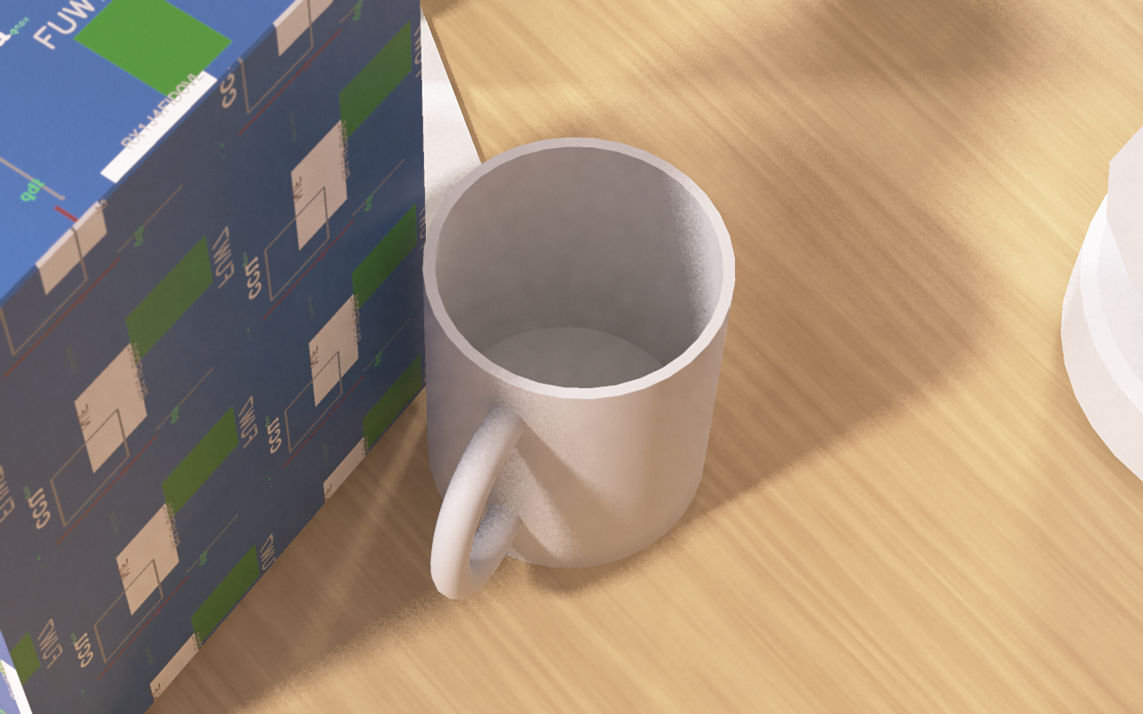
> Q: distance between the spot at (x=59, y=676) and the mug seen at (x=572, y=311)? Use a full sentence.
A string stretched from the spot at (x=59, y=676) to the mug seen at (x=572, y=311) would measure 194 mm.
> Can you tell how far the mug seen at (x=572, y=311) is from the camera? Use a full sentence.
From where the picture was taken, the mug seen at (x=572, y=311) is about 719 mm away.
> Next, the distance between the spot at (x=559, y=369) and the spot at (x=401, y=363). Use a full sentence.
Measured point to point, the spot at (x=559, y=369) and the spot at (x=401, y=363) are 53 mm apart.
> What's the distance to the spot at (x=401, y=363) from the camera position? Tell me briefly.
The depth of the spot at (x=401, y=363) is 688 mm.
